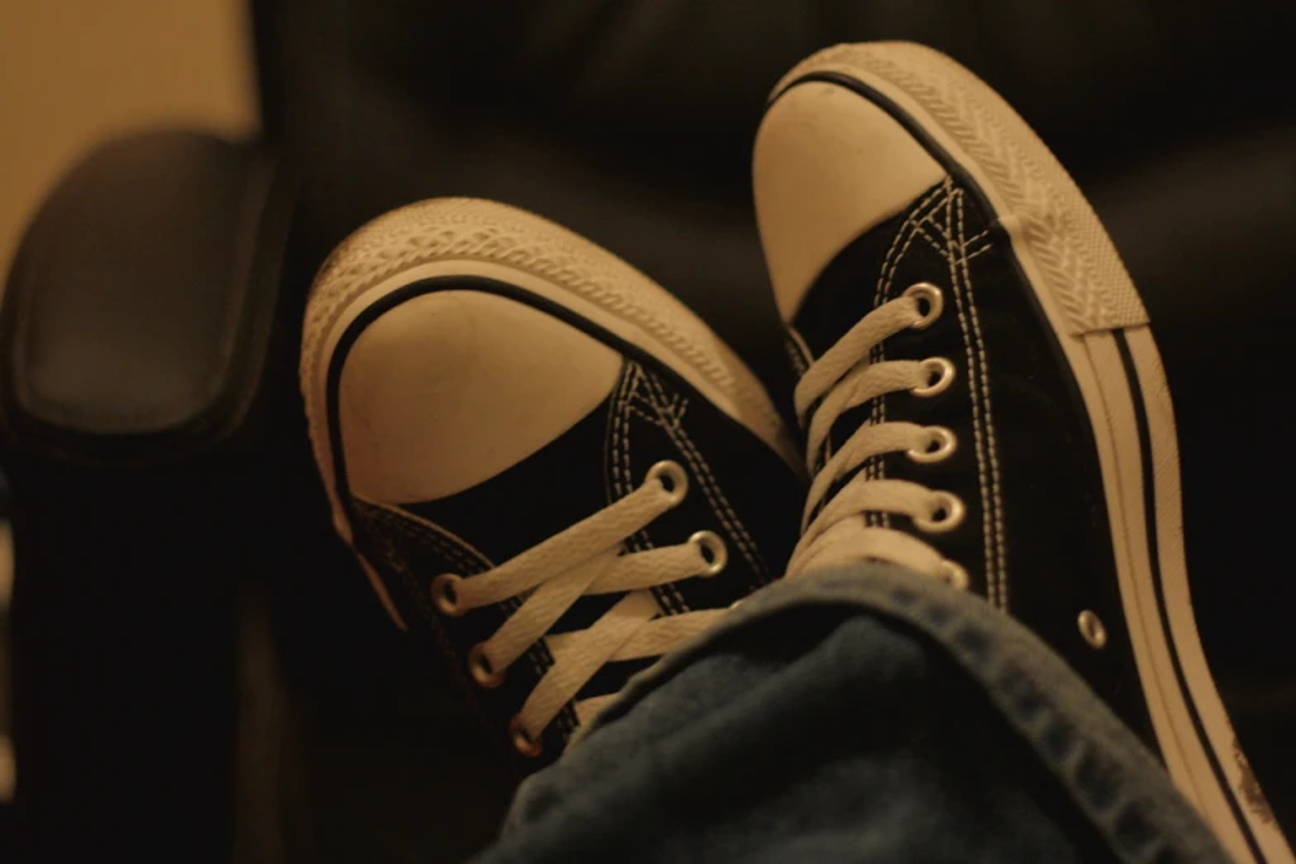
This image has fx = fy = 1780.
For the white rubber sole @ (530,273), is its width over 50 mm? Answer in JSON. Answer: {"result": true}
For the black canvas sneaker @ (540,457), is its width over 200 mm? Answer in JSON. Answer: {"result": false}
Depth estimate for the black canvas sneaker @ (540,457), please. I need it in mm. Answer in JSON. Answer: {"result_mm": 511}
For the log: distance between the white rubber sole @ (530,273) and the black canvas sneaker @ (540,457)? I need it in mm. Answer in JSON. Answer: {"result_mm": 53}
